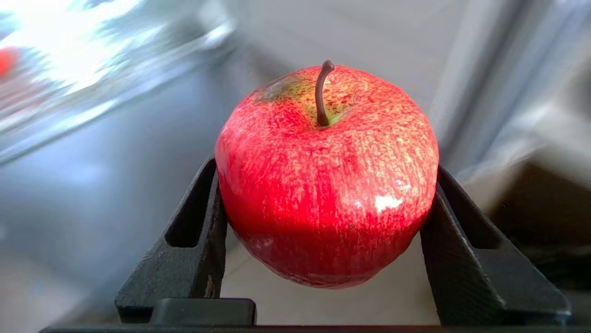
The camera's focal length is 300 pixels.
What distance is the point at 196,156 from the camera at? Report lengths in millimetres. approx. 789 millimetres
